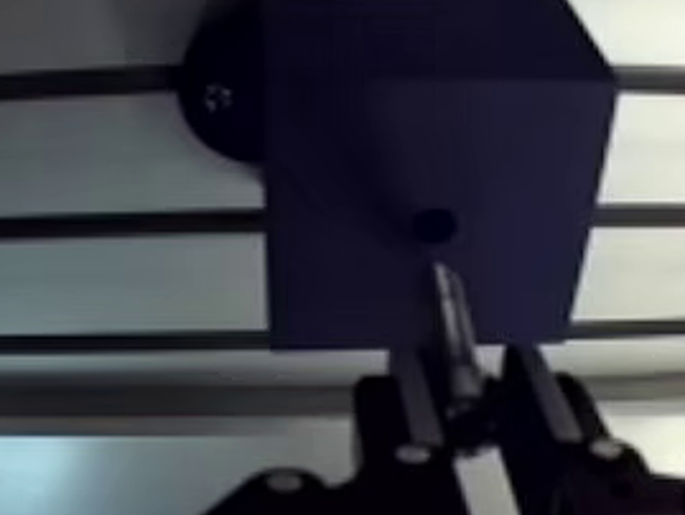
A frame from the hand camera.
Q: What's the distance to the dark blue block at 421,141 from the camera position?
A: approx. 202 millimeters
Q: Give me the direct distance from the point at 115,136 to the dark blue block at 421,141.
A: approx. 111 millimeters
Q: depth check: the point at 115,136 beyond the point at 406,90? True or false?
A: true
